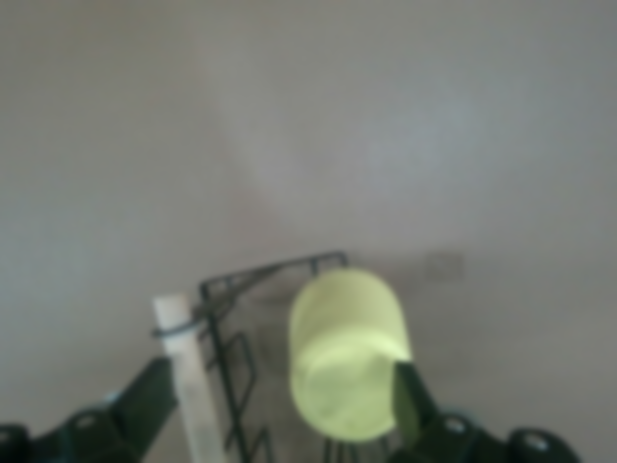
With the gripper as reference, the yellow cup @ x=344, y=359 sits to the right.
